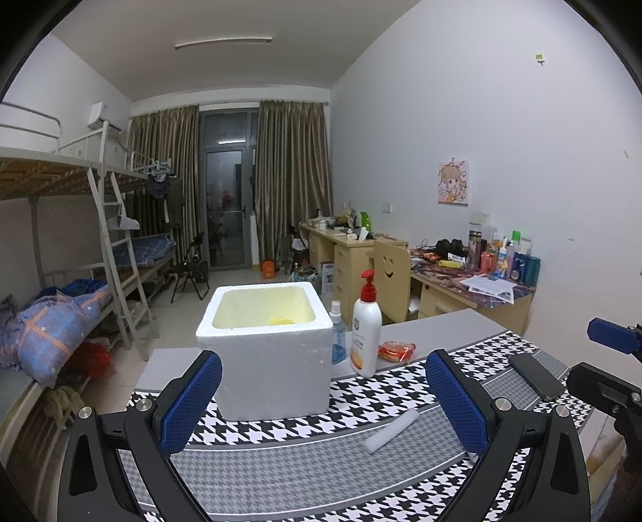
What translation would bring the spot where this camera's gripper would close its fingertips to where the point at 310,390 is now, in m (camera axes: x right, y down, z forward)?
(-0.017, 0.123, 0.197)

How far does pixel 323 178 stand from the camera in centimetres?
372.4

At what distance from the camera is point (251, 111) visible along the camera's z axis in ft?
10.419

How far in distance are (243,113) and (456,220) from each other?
3.597m

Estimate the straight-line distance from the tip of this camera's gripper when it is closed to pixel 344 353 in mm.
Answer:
377

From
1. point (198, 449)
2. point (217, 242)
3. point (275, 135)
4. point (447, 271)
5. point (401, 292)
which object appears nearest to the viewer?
point (198, 449)

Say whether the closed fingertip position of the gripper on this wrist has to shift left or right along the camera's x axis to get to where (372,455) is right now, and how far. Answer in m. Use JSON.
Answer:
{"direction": "right", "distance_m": 0.067}

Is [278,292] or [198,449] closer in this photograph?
[198,449]

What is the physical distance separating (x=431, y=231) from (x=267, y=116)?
3.091 meters

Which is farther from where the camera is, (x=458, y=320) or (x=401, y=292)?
(x=401, y=292)

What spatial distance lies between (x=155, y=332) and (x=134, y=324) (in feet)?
1.278

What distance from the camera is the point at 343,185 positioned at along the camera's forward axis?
3353 millimetres

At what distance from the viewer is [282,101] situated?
3154mm

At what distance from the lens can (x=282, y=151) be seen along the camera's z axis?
11.235 ft

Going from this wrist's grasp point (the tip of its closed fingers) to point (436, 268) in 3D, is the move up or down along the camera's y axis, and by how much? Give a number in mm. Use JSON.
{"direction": "up", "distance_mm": 92}

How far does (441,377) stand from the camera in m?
0.090

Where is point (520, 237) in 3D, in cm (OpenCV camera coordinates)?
(107.7, -23.2, 101.2)

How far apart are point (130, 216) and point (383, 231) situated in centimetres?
370.0

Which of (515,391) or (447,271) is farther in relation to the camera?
(447,271)

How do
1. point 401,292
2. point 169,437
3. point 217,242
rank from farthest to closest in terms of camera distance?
point 217,242
point 401,292
point 169,437

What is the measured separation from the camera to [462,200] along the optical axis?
1.401 metres

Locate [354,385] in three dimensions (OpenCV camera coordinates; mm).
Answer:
(58, 191, 417)

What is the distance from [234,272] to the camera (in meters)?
3.782

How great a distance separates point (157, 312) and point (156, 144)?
262.0cm

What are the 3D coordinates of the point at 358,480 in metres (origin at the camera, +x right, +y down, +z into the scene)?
(0.045, 0.250, 0.232)

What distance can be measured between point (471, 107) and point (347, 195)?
2.248 meters

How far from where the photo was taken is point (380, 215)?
2.506m
